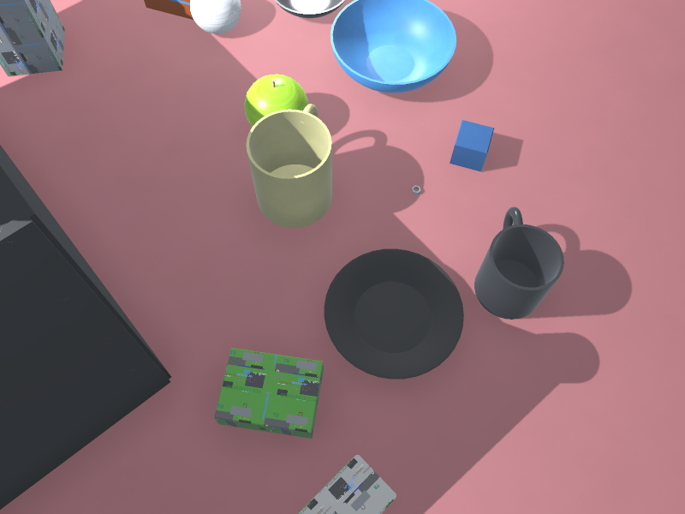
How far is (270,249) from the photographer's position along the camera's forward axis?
710mm

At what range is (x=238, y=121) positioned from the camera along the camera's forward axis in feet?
2.595

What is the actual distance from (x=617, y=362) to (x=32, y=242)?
56.1 cm

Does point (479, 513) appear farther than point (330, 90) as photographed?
No

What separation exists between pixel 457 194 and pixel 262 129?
9.49 inches

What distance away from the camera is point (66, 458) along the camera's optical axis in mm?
603

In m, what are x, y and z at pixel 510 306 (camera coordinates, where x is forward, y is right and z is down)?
(0.645, 0.172, 0.050)

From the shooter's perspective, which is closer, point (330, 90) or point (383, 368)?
point (383, 368)

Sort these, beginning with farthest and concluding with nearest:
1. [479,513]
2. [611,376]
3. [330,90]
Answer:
[330,90], [611,376], [479,513]

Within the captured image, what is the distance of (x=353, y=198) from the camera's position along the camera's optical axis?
0.742 m

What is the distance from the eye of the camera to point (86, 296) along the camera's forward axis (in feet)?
1.425

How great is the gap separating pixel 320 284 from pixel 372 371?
11.8cm

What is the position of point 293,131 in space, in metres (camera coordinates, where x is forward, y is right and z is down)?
(0.701, -0.055, -0.140)

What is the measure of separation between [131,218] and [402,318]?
1.089 ft

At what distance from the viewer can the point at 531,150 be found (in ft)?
2.543

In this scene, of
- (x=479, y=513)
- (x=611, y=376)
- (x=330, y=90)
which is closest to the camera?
(x=479, y=513)

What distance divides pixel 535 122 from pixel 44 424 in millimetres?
641

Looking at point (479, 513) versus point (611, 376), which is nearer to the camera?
point (479, 513)

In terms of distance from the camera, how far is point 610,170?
0.762 meters

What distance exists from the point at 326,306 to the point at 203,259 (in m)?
0.154

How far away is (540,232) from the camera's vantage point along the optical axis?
0.637m

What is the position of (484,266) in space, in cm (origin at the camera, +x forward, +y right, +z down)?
(64.6, 14.5, 1.0)

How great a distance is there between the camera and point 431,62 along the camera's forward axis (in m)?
0.822
